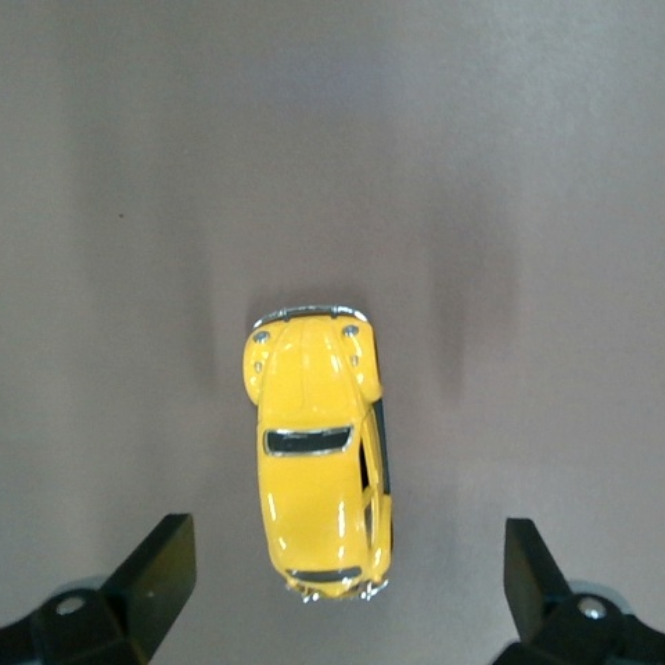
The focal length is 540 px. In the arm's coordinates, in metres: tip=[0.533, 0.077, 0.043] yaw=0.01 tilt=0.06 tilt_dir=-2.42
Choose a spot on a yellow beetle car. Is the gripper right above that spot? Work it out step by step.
Yellow beetle car: at (311, 373)
Spot straight below the gripper: (356, 520)
Offset right in the image ≈ -0.015 m
Offset up in the image ≈ 0.046 m
Image right, in the arm's axes = (cos(yaw), sin(yaw)) = (cos(0.01), sin(0.01)) = (1.000, 0.010)
Image up, in the arm's axes = (-sin(yaw), cos(yaw)) = (-0.010, 1.000)
Move = offset right × image right + offset up × image up = -0.015 × (1.000, 0.010) + 0.046 × (-0.010, 1.000) = (-0.015, 0.046) m
Target = tip + move = (0.533, 0.077) + (-0.015, 0.046) = (0.518, 0.123) m
Length of the move = √((-0.015)² + 0.046²) = 0.048 m
Lined up (within 0.02 m)? 0.048 ≥ 0.02, so no
